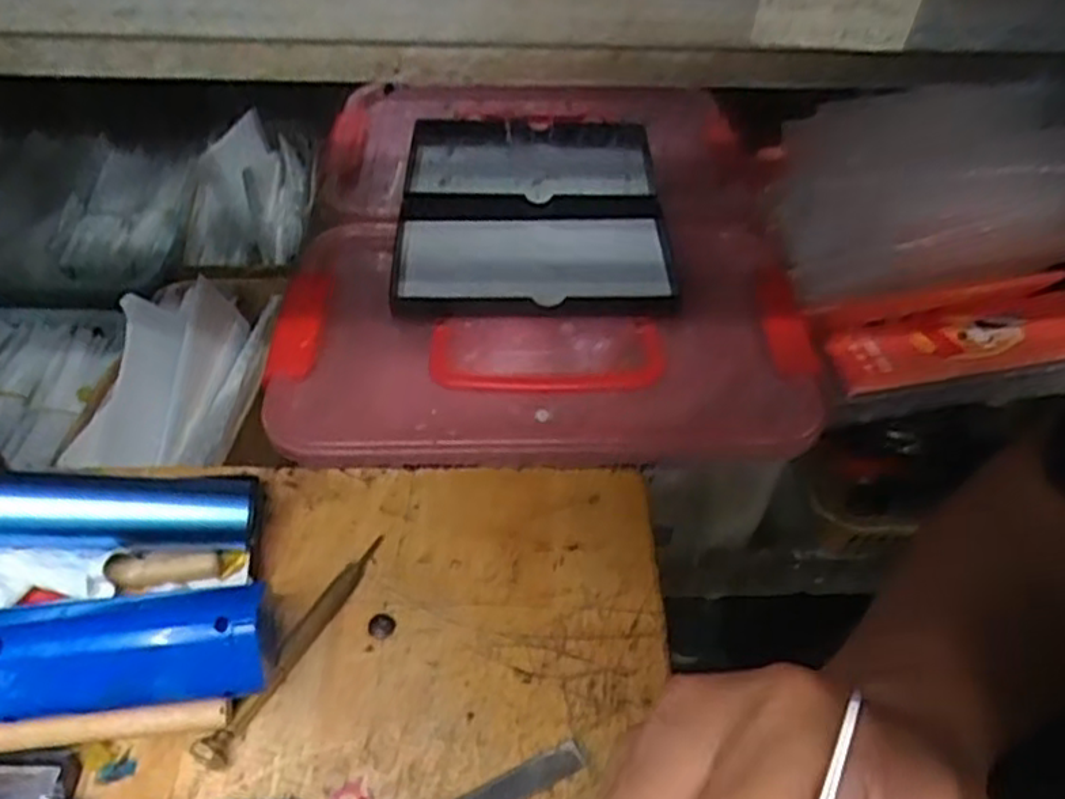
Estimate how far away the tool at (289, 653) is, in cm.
33.2
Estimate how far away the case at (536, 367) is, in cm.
53.4
